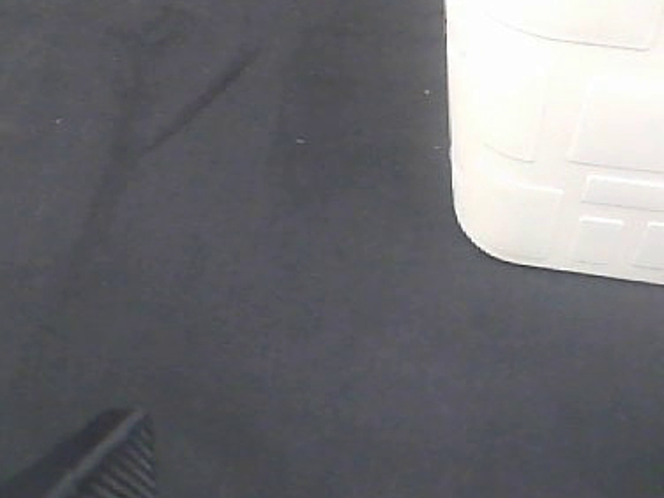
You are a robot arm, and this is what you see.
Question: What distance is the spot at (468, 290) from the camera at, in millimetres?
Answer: Looks like 360 millimetres.

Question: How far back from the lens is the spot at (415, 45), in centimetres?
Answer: 43.6 centimetres.

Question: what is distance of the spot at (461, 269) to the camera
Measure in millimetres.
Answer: 366 millimetres, roughly.

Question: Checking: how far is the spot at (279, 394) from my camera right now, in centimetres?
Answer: Depth: 34.2 centimetres.

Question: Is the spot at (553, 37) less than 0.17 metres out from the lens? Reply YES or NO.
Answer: NO

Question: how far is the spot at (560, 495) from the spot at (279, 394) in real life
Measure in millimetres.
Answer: Around 111 millimetres.

